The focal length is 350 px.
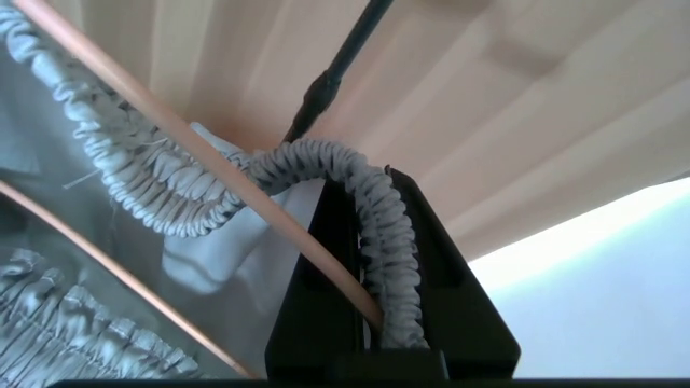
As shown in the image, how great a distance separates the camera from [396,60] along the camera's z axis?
60.4cm

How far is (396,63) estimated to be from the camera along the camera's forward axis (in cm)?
60.6

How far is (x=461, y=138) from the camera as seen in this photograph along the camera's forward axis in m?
0.723

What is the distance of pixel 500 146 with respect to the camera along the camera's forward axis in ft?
2.358

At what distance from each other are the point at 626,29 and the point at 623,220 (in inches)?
18.42

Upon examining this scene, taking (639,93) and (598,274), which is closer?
(639,93)

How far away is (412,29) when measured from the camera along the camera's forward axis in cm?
54.9

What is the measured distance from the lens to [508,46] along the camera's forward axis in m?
0.548

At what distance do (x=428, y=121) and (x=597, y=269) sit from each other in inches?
21.35

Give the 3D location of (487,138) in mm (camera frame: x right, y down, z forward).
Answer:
(299, -114, 710)

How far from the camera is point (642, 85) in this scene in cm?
55.0

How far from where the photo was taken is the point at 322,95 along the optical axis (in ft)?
1.351

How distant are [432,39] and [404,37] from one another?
0.046 m

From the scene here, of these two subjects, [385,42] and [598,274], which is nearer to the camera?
[385,42]

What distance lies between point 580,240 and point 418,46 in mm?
636

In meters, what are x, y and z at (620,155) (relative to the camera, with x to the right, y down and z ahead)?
(0.551, -0.076, 0.677)

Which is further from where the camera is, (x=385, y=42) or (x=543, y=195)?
(x=543, y=195)

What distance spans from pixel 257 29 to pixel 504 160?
0.557 m

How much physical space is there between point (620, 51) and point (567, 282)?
56.2 cm

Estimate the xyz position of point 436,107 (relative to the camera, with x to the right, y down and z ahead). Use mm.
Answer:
(179, -166, 661)

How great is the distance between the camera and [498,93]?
2.041 feet
